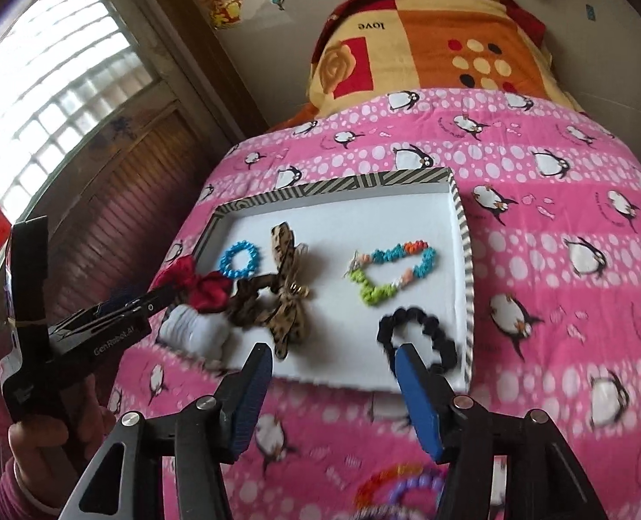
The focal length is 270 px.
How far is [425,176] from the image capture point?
0.276 m

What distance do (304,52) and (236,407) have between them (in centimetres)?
79.8

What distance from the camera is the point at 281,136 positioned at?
0.499 metres

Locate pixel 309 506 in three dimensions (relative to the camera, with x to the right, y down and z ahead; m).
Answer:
(-0.011, 0.195, 0.149)

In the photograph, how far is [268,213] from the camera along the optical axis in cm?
38.2

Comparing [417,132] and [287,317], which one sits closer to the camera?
[287,317]

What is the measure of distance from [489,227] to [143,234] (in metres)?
0.636

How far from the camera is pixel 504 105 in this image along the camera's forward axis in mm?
295

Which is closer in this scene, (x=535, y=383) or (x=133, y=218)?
(x=535, y=383)

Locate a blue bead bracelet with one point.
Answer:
[239, 259]

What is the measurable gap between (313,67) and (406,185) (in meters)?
0.450

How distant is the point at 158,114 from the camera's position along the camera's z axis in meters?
0.501

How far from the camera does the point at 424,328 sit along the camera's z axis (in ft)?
0.650

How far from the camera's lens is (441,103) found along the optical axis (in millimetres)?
339

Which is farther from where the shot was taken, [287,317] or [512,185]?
[512,185]

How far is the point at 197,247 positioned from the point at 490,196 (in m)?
0.380

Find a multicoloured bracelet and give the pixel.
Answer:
(393,268)

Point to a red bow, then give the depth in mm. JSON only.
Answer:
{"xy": [200, 290], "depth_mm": 296}

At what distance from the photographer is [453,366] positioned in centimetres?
17.0

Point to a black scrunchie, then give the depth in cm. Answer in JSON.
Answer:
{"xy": [420, 334], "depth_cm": 20.5}

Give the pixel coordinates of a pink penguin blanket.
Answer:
[569,277]

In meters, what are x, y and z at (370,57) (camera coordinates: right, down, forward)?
(0.091, -0.395, 0.410)
